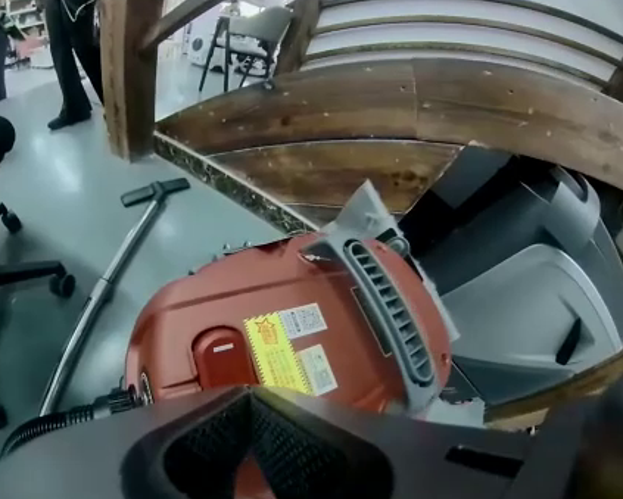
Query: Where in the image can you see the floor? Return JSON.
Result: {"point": [58, 197]}
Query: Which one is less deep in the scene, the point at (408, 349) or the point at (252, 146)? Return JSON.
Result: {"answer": "point at (408, 349)"}
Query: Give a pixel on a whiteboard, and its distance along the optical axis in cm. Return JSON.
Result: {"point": null, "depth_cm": null}
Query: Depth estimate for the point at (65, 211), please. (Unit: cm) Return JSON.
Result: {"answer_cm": 47.8}
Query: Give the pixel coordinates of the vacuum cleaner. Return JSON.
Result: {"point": [284, 333]}
